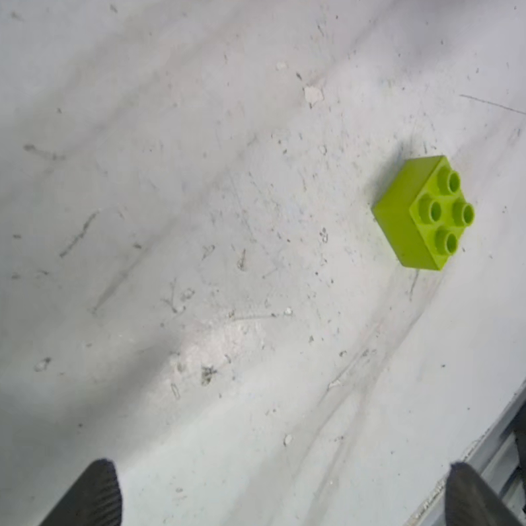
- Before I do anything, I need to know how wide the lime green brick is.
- 3.6 centimeters
